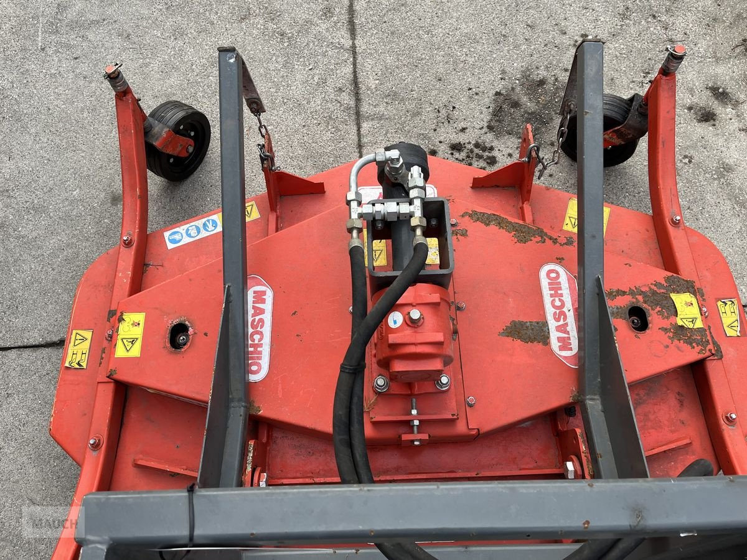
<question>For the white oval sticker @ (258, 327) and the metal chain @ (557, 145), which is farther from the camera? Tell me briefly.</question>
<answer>The metal chain is farther.</answer>
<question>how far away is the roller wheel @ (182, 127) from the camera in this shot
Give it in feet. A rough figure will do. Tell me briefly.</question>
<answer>Approximately 8 ft.</answer>
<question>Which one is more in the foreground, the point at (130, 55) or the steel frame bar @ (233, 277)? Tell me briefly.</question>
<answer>Pretty sure it's the steel frame bar @ (233, 277).</answer>
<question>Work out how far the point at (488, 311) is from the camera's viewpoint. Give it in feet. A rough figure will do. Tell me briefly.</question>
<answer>It's roughly 6 ft from the lens.</answer>
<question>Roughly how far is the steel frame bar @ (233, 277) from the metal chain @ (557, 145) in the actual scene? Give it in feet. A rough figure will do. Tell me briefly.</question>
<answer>My estimate is 3 ft.</answer>
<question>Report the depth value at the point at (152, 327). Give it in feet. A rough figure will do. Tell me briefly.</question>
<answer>Approximately 6 ft.</answer>
